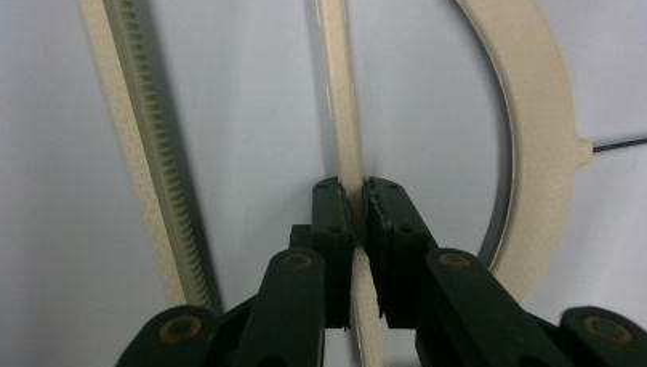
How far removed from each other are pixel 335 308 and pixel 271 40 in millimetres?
69

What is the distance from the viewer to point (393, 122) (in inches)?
3.93

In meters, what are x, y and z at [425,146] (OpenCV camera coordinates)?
(0.030, -0.011, 0.102)

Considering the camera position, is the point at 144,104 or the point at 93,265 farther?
the point at 93,265

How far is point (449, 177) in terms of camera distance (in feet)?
0.344

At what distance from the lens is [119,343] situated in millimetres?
112

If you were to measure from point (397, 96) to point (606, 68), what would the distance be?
0.201 feet

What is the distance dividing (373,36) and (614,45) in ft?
0.227

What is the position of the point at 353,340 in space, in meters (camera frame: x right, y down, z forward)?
(0.009, 0.046, 0.102)

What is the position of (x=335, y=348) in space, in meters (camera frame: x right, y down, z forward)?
(0.004, 0.049, 0.103)

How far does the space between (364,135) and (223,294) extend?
61 millimetres

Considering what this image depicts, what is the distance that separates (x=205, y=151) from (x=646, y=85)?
0.130m

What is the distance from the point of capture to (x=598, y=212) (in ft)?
0.362

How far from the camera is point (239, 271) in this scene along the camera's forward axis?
4.15 inches

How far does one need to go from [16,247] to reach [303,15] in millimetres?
107

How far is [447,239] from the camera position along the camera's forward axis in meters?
0.109

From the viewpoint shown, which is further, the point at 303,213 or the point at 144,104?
the point at 303,213

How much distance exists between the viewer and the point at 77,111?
95mm

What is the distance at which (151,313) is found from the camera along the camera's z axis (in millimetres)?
110

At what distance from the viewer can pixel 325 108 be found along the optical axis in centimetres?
9.8
